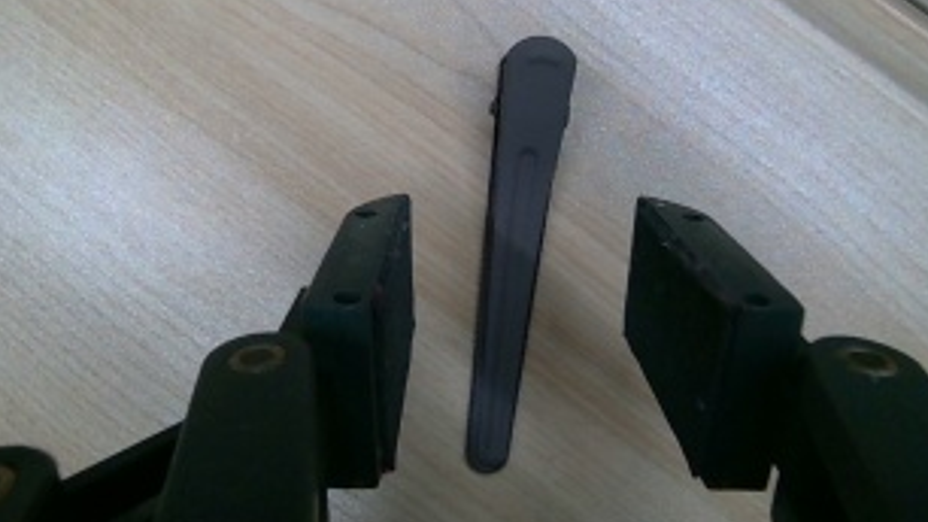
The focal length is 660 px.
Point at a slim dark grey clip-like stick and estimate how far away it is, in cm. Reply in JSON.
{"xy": [538, 65], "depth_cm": 11.7}
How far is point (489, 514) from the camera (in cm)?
12.3
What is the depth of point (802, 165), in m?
0.125
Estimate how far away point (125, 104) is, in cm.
12.3
